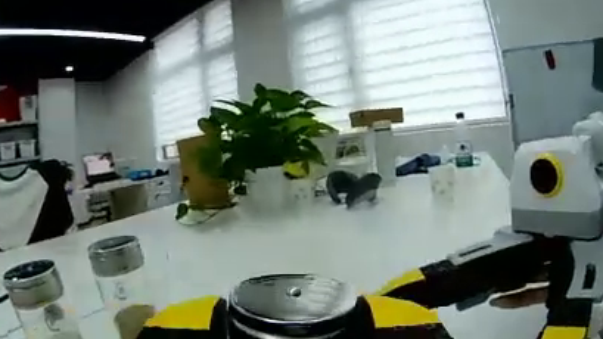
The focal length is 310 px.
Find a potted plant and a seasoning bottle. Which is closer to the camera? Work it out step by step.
Potted plant: at (260, 136), depth ≈ 83.0 cm
Seasoning bottle: at (115, 257), depth ≈ 23.6 cm
Compare the depths: 23.6 < 83.0
Closer to the camera: seasoning bottle
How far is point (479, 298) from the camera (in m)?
0.170
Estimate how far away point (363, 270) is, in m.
0.419
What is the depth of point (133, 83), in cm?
420.0
